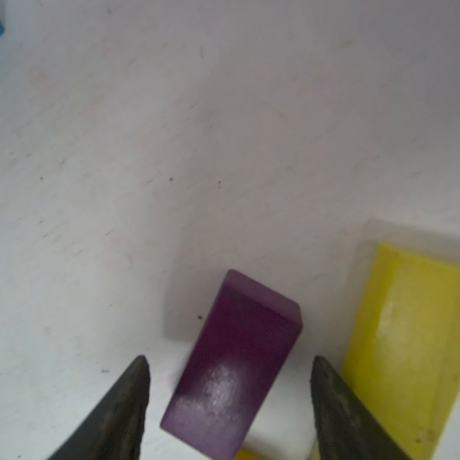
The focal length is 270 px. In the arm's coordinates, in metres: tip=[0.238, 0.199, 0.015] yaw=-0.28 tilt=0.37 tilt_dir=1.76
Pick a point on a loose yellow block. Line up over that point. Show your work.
Loose yellow block: at (422, 344)
Where the gripper would land: (226, 371)
Gap right in the picture ~ 0.059 m
Gap up in the picture ~ 0.018 m
Picture right, in the arm's axes = (cos(yaw), sin(yaw)) = (cos(-0.28), sin(-0.28)) = (0.961, -0.276)
Picture up, in the arm's axes = (-sin(yaw), cos(yaw)) = (0.276, 0.961)
Move = gap right * picture right + gap up * picture up = 0.059 * (0.961, -0.276) + 0.018 * (0.276, 0.961) = (0.062, 0.001) m
New position = tip + move = (0.238, 0.199) + (0.062, 0.001) = (0.300, 0.200) m
Length of the move = sqrt(0.062**2 + 0.001**2) = 0.062 m
Lined up to begin with (within 0.02 m)? 0.062 >= 0.02, so no
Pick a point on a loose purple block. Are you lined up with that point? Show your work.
Loose purple block: at (237, 336)
Where the gripper would land: (226, 371)
Gap right in the picture ~ 0.005 m
Gap up in the picture ~ 0.016 m
Picture right, in the arm's axes = (cos(yaw), sin(yaw)) = (cos(-0.28), sin(-0.28)) = (0.961, -0.276)
Picture up, in the arm's axes = (-sin(yaw), cos(yaw)) = (0.276, 0.961)
Move = gap right * picture right + gap up * picture up = 0.005 * (0.961, -0.276) + 0.016 * (0.276, 0.961) = (0.009, 0.014) m
New position = tip + move = (0.238, 0.199) + (0.009, 0.014) = (0.247, 0.213) m
Length of the move = sqrt(0.009**2 + 0.014**2) = 0.017 m
Lined up (within 0.02 m)? 0.017 < 0.02, so yes
